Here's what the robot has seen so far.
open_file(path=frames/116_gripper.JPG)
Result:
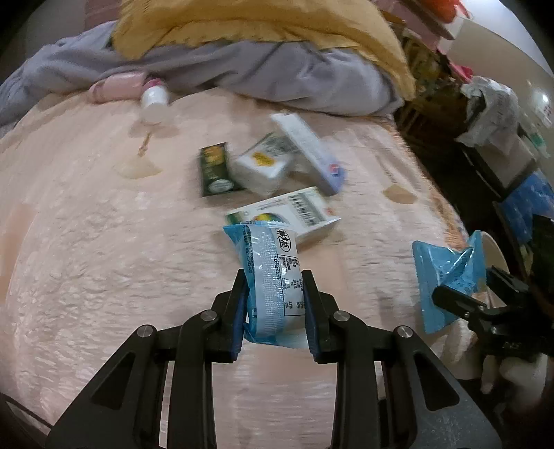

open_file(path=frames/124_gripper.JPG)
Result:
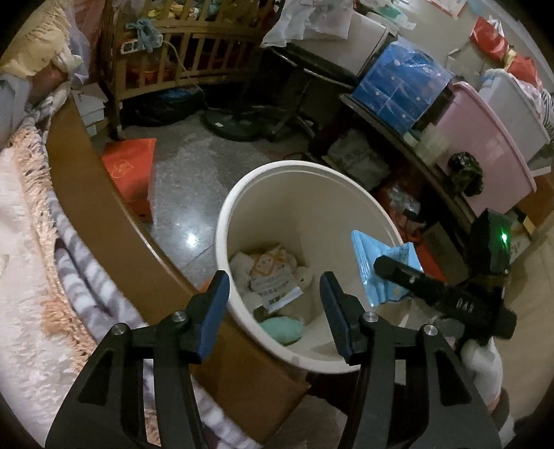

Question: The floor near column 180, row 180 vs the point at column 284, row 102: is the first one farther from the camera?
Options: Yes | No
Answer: No

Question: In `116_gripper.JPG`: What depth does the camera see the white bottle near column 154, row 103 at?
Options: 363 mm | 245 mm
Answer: 245 mm

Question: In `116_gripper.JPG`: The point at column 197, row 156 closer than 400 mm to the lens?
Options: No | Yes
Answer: Yes

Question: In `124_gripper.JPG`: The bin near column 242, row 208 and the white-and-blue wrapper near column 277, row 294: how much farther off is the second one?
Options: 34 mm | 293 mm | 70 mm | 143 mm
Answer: 143 mm

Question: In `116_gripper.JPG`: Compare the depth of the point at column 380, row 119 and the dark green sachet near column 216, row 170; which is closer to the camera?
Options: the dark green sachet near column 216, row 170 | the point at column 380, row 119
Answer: the dark green sachet near column 216, row 170

